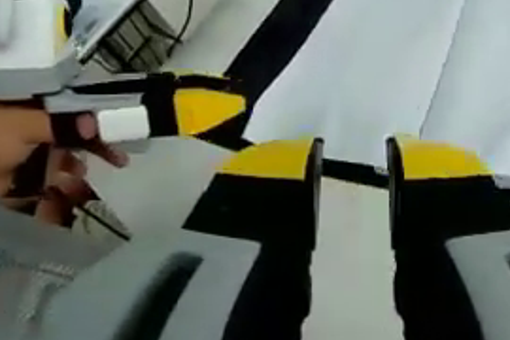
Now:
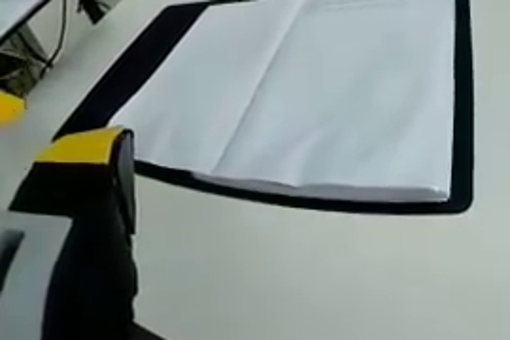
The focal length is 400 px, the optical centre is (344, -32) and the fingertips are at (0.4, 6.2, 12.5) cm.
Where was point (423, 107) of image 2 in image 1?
out of view
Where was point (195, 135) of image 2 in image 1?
[375, 117]
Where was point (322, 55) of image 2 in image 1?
out of view
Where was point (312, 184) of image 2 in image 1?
out of view
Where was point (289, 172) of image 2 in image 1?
out of view
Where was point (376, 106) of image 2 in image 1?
out of view
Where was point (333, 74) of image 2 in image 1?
out of view
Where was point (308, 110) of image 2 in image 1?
out of view
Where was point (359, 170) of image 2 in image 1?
out of view
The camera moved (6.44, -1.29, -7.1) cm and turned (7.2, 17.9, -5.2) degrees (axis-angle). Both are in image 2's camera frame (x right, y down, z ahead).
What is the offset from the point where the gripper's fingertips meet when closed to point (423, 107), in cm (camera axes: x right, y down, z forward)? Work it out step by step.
Match in image 1: out of view, so can't triangulate
Depth by eye ≈ 29.4 cm
Right of the camera ≈ 6.2 cm
Down from the camera ≈ 10.9 cm
From the fingertips = (right, down, depth) - fingertips = (6.2, 10.9, 29.4) - (0.4, 6.2, 12.5) = (5.8, 4.7, 16.9) cm
Between the fingers? no
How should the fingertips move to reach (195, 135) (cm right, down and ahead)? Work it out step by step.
Match in image 1: (375, 117)
Lens distortion: too large to triangulate
Depth by eye ≈ 33.2 cm
Right of the camera ≈ -13.9 cm
Down from the camera ≈ 15.6 cm
From the fingertips = (right, down, depth) - fingertips = (-13.9, 15.6, 33.2) - (0.4, 6.2, 12.5) = (-14.3, 9.4, 20.7) cm
Between the fingers? no
